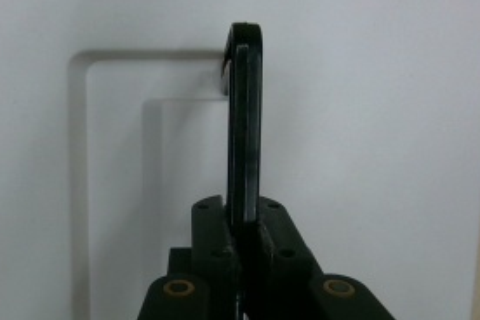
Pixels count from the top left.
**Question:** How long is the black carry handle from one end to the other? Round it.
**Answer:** 2 in

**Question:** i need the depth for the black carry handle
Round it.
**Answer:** 3 in

